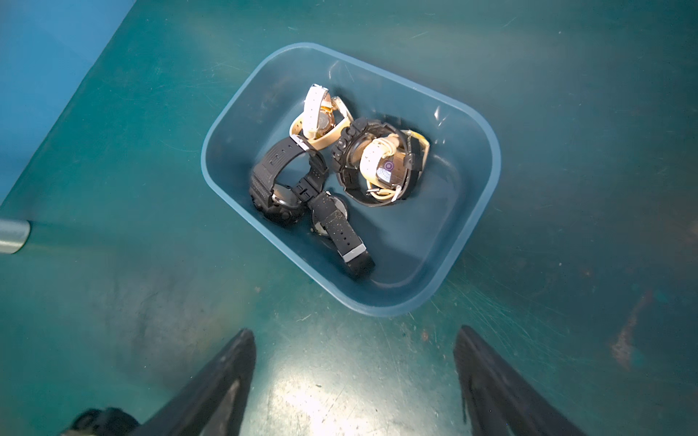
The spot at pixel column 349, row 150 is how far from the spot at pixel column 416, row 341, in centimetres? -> about 17 centimetres
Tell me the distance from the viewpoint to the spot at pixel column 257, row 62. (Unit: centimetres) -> about 35 centimetres
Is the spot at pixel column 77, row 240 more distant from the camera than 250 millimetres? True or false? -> true
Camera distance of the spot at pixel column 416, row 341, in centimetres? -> about 21 centimetres
